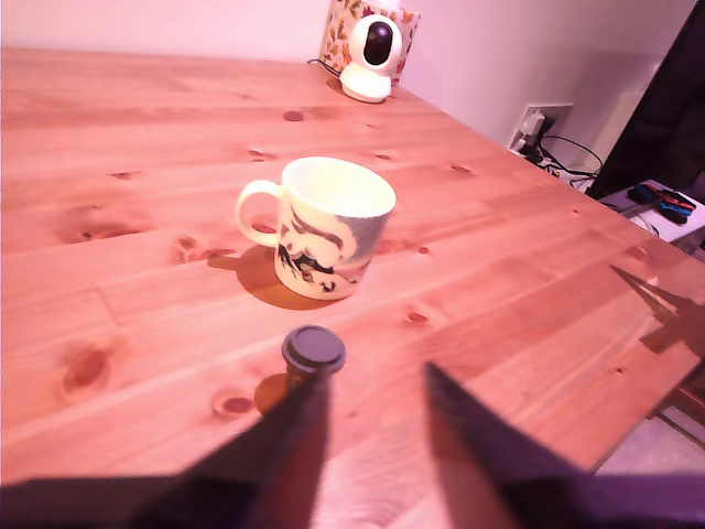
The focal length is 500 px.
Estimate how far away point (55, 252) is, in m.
0.35
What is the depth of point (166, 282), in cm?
35.0
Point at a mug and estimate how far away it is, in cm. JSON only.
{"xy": [316, 252], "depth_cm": 34.6}
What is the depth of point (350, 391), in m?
0.31
